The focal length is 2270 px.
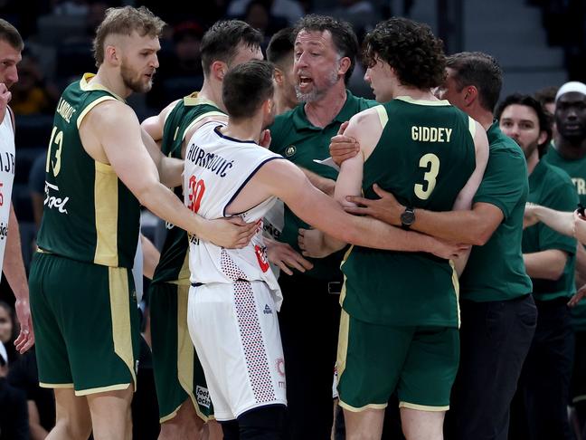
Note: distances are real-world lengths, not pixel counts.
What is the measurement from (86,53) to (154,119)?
49.0 ft

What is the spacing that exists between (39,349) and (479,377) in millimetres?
2109

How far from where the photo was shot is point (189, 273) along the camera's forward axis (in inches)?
445

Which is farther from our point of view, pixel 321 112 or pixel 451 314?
pixel 321 112

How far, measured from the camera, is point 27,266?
20672mm

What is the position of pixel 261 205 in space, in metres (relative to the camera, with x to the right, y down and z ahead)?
(-0.14, -0.07, 10.16)

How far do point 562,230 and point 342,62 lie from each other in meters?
1.60

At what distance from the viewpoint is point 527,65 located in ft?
95.0

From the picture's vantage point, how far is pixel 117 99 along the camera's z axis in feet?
34.7

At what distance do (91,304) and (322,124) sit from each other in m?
1.80

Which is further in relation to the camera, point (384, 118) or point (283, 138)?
point (283, 138)

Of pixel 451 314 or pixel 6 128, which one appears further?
pixel 6 128

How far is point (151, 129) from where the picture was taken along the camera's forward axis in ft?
39.8

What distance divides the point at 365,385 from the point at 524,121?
459 cm

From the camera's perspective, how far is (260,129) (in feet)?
33.7

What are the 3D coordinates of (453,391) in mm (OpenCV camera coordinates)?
(764, 815, 10789)

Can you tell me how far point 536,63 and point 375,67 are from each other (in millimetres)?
19056

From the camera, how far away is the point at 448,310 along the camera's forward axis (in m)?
9.87

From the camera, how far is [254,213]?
10156mm

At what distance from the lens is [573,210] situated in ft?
45.5

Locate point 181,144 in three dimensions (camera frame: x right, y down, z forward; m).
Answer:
(-0.56, -0.38, 11.28)
